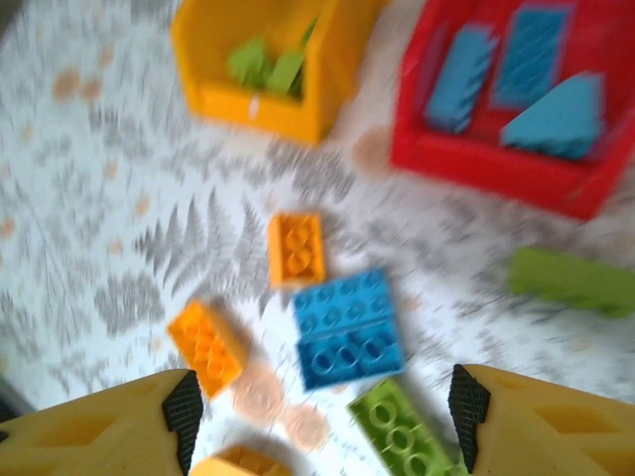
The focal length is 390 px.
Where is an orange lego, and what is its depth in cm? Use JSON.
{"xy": [201, 334], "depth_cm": 27.3}
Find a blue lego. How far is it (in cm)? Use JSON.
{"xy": [461, 78], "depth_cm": 24.2}
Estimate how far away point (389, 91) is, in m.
0.295
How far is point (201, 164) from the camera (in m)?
0.332
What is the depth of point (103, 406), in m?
0.071
